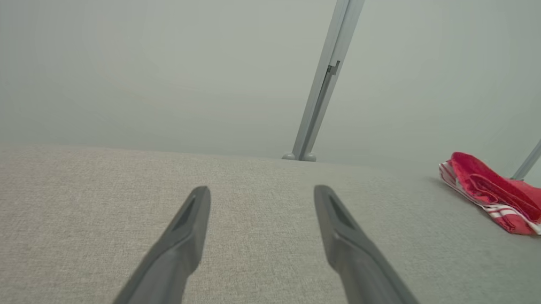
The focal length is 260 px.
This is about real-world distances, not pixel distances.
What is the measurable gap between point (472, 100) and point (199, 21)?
2.765ft

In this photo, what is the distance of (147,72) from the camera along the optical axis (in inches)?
22.19

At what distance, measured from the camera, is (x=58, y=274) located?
165 mm

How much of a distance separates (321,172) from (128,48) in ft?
1.487

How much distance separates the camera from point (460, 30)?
71.4 cm

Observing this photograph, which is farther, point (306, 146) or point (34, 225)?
point (306, 146)

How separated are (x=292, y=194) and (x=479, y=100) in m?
0.863

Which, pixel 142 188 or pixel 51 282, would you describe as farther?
pixel 142 188

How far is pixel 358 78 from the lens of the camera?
2.342ft

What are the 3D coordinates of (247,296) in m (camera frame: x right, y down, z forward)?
(-0.016, 0.104, 0.179)

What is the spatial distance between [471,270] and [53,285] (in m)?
0.362

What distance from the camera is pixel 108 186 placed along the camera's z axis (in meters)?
0.263

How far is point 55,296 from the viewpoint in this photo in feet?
0.499

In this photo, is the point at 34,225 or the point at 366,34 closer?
the point at 34,225

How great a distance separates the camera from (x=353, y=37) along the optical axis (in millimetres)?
660

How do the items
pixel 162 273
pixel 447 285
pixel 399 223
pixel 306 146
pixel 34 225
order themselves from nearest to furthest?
pixel 162 273 < pixel 34 225 < pixel 447 285 < pixel 399 223 < pixel 306 146

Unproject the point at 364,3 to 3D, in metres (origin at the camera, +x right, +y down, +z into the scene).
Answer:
(0.214, -0.339, 0.627)

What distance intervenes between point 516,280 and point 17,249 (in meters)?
0.453

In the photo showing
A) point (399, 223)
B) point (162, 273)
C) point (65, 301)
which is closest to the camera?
point (162, 273)

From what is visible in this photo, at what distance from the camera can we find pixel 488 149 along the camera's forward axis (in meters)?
0.975

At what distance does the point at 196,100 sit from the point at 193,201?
1.835 ft

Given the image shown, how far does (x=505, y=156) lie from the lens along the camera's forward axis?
101.8 cm

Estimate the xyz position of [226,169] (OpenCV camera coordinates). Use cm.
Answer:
(-5.9, 2.3, 34.6)
